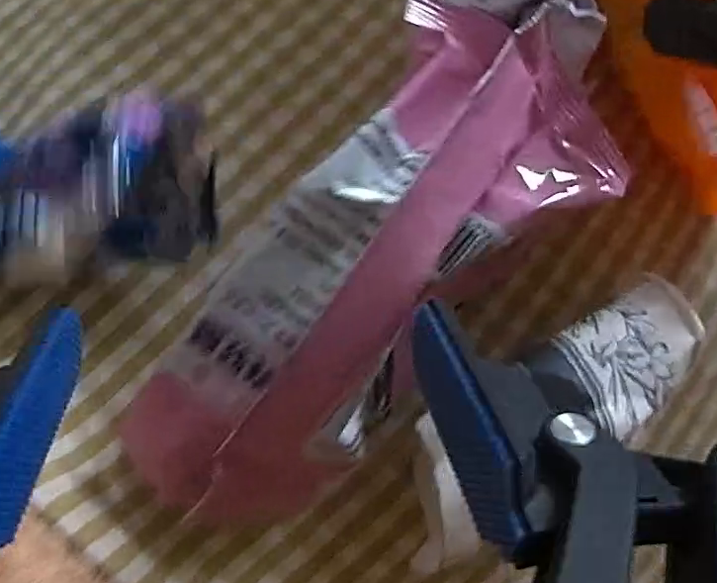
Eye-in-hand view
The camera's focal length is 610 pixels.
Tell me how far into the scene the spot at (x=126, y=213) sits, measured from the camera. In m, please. 0.142 m.
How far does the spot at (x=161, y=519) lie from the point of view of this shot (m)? 0.166 m.
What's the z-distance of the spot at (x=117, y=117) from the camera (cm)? 13.8 cm.
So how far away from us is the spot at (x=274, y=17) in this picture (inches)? 7.7 in.
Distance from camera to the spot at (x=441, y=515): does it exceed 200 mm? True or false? False.
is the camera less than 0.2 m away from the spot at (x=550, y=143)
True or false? True.
